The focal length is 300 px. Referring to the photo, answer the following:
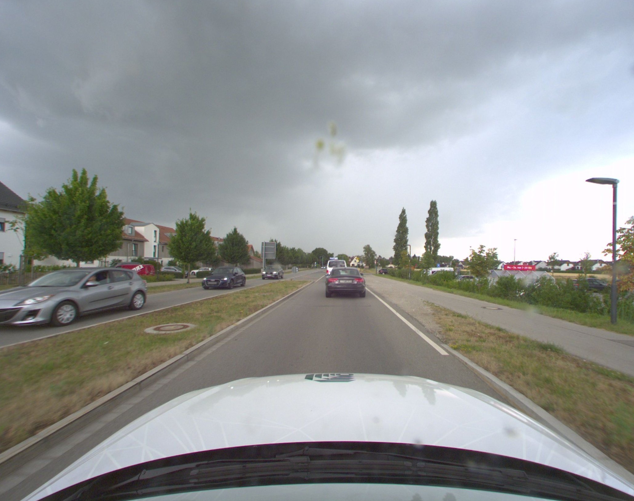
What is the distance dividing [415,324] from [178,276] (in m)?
41.8

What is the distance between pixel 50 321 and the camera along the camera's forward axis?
7359 millimetres

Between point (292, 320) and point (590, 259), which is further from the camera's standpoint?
point (590, 259)

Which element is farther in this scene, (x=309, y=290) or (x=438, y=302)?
(x=309, y=290)

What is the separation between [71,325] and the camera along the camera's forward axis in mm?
7622

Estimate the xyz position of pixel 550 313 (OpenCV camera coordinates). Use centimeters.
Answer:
(803, 215, 990)

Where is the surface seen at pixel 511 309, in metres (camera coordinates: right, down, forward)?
(7.59, 2.27, 11.29)

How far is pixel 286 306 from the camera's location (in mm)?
10669

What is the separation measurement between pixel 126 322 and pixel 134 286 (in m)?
2.88

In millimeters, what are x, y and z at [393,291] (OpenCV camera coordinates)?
(4661, 2492, 17943)

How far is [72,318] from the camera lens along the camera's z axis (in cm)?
777

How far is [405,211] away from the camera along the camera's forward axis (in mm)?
69720

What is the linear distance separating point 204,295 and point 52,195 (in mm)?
9930

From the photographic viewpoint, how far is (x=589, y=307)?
534 inches

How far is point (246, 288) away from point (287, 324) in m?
13.0

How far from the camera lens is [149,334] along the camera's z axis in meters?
6.36

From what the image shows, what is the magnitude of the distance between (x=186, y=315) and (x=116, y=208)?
12139 mm

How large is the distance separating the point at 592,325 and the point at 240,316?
9739mm

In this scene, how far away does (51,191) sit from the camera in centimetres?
1634

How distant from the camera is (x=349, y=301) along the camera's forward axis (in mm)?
12147

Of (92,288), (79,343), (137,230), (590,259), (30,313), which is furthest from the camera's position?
(137,230)

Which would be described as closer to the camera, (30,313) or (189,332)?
(189,332)

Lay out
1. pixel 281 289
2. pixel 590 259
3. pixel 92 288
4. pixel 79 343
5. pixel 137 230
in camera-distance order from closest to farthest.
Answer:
pixel 79 343
pixel 92 288
pixel 281 289
pixel 590 259
pixel 137 230
